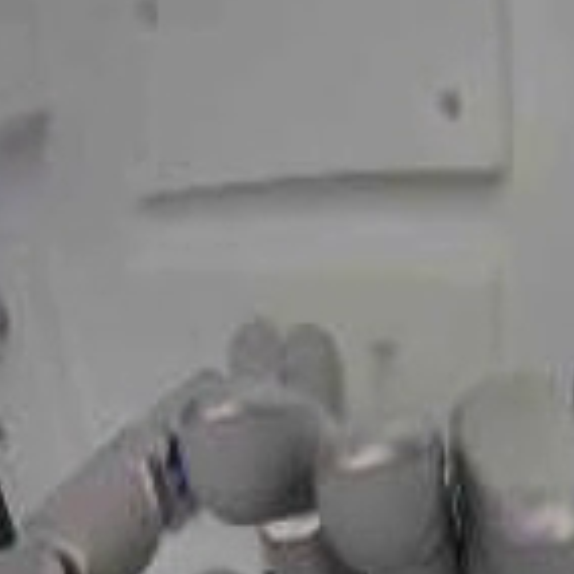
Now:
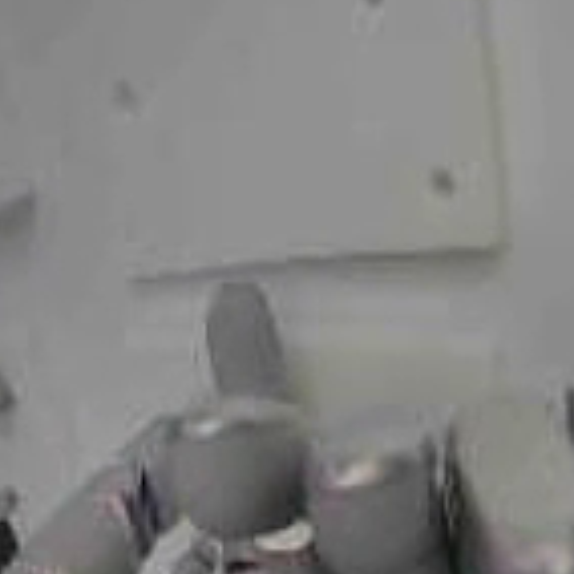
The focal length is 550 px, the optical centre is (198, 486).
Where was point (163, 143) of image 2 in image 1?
[181, 59]
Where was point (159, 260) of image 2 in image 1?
[167, 177]
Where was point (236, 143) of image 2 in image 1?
[253, 60]
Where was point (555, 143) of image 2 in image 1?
[563, 80]
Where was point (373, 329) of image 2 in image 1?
[374, 255]
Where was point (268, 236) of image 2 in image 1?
[277, 153]
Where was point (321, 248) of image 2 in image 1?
[328, 166]
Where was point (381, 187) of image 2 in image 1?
[391, 108]
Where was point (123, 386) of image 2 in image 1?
[119, 310]
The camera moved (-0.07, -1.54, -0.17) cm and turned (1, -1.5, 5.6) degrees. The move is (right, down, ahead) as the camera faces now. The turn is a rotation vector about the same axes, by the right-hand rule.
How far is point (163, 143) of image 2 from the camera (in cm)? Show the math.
Same point in image 1: (181, 59)
Lens distortion: too large to triangulate
Depth by eye ~ 12.8 cm
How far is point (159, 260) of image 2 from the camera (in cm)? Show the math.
Same point in image 1: (167, 177)
Lens distortion: too large to triangulate
Depth by eye ~ 14.9 cm
